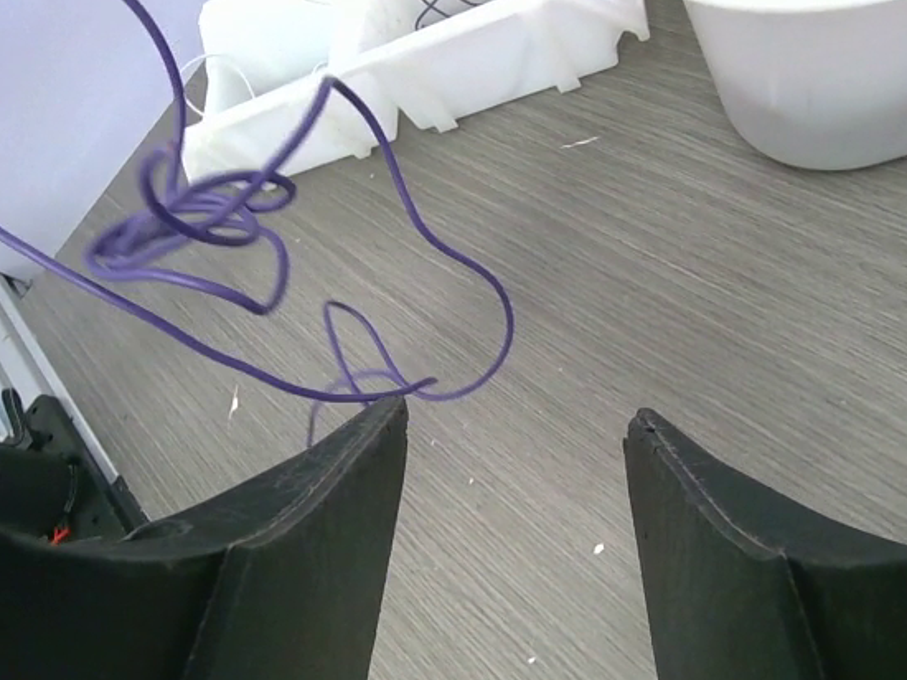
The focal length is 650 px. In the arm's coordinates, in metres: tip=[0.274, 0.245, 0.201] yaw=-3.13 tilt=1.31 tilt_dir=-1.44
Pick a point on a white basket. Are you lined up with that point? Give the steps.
White basket: pixel (843, 70)
Going straight down, the gripper lands at: (676, 524)
Error right in the image ≈ 0.097 m
Error up in the image ≈ 0.144 m
Image right, in the arm's axes = (cos(yaw), sin(yaw)) = (cos(-3.13), sin(-3.13)) = (-1.000, -0.012)
Image up, in the arm's axes = (-sin(yaw), cos(yaw)) = (0.012, -1.000)
Move = error right × image right + error up × image up = 0.097 × (-1.000, -0.012) + 0.144 × (0.012, -1.000) = (-0.095, -0.145) m
Target = tip + move = (0.274, 0.245) + (-0.095, -0.145) = (0.179, 0.100) m
Length of the move = √((-0.095)² + (-0.145)²) = 0.173 m
Lined up (within 0.02 m)? 0.173 ≥ 0.02, so no
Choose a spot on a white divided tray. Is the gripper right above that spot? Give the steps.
White divided tray: pixel (546, 35)
Going straight down, the gripper lands at: (676, 524)
Error right in the image ≈ -0.038 m
Error up in the image ≈ 0.268 m
Image right, in the arm's axes = (cos(yaw), sin(yaw)) = (cos(-3.13), sin(-3.13)) = (-1.000, -0.012)
Image up, in the arm's axes = (-sin(yaw), cos(yaw)) = (0.012, -1.000)
Move = error right × image right + error up × image up = -0.038 × (-1.000, -0.012) + 0.268 × (0.012, -1.000) = (0.041, -0.268) m
Target = tip + move = (0.274, 0.245) + (0.041, -0.268) = (0.315, -0.023) m
Length of the move = √(0.041² + (-0.268)²) = 0.271 m
Lined up (within 0.02 m)? 0.271 ≥ 0.02, so no
